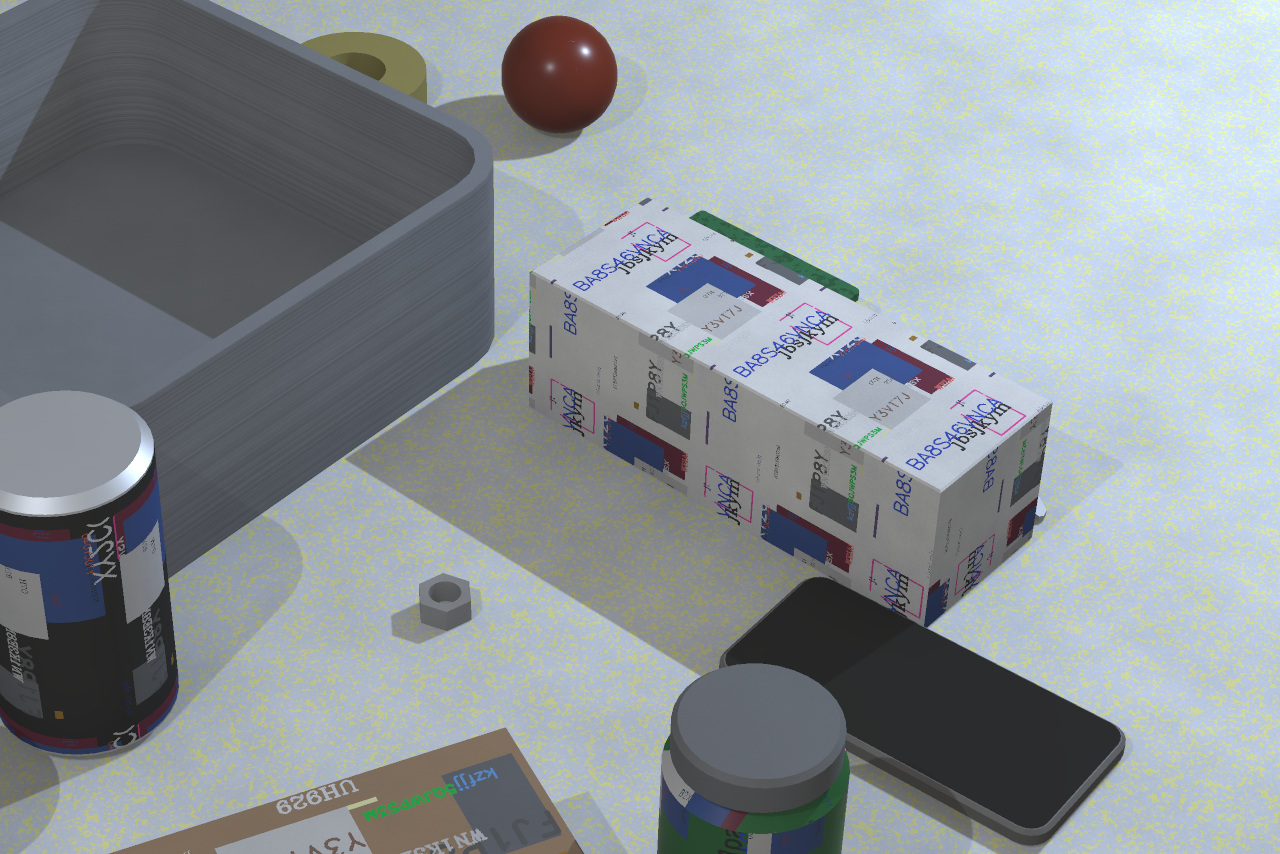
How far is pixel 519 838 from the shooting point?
0.895 meters

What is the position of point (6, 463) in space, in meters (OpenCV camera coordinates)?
(-0.214, 0.012, 0.945)

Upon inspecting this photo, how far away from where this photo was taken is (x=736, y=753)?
2.882 ft

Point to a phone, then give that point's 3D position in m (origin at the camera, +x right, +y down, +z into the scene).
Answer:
[938, 710], at (0.110, 0.104, 1.028)

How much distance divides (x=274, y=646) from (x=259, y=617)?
17 millimetres

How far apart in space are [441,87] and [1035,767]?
0.520m

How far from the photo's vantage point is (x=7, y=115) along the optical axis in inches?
49.41

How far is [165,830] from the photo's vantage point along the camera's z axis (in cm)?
98.2

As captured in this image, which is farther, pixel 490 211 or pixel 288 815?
pixel 490 211

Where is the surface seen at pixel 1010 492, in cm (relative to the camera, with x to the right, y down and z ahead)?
(14.3, 2.5, 107.9)

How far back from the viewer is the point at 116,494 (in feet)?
3.084

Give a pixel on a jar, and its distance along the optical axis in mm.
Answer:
(754,766), 874 mm

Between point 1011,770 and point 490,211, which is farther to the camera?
point 490,211

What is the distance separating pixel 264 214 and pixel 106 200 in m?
0.073

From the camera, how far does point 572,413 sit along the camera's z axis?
1155 millimetres

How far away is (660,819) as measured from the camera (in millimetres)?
912

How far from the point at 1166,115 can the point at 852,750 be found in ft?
1.560

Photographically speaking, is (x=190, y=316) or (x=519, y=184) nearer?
(x=190, y=316)

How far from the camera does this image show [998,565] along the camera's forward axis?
110.2 cm
